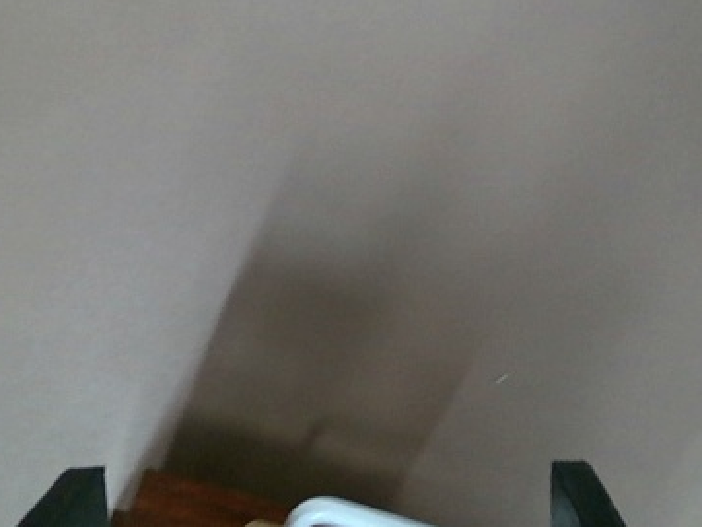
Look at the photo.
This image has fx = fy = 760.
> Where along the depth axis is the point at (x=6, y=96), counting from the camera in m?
0.452 m
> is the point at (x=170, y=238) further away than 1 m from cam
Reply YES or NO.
NO
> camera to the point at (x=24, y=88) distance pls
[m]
0.450 m
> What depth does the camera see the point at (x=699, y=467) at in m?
0.568 m
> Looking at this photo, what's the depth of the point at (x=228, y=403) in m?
0.537 m
